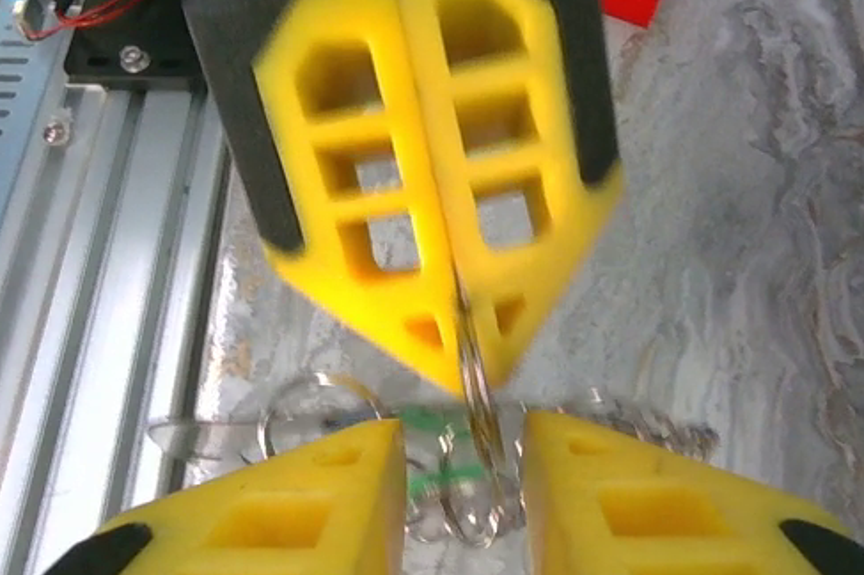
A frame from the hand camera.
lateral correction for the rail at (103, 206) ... left
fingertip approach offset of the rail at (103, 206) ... 21cm
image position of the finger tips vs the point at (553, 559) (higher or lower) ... higher
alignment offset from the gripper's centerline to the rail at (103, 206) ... left: 16cm; down: 7cm
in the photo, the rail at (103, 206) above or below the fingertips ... above
